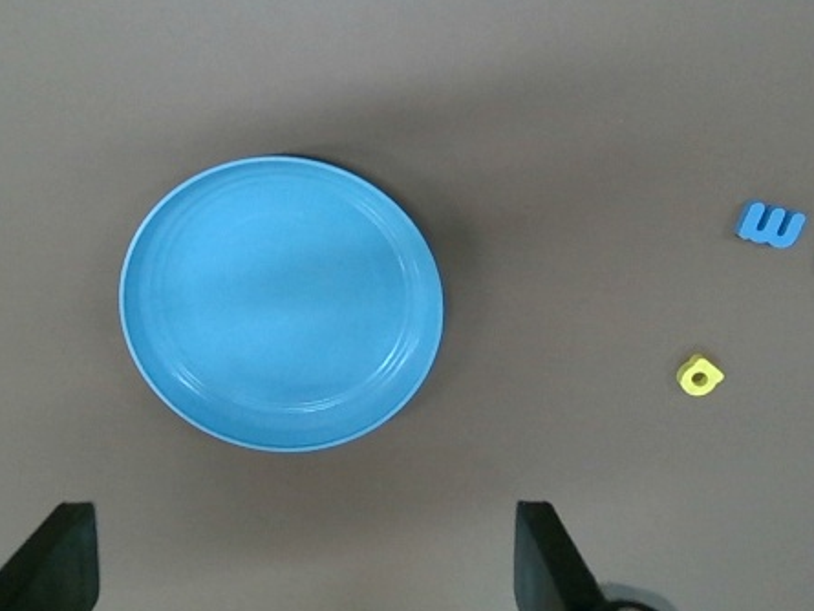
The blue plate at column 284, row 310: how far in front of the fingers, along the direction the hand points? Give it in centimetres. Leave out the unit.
28.8
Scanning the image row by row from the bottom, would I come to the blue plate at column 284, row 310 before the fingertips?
no
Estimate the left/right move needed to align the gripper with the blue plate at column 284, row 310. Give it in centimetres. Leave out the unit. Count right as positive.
-3.4
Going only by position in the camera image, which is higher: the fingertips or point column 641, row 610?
the fingertips
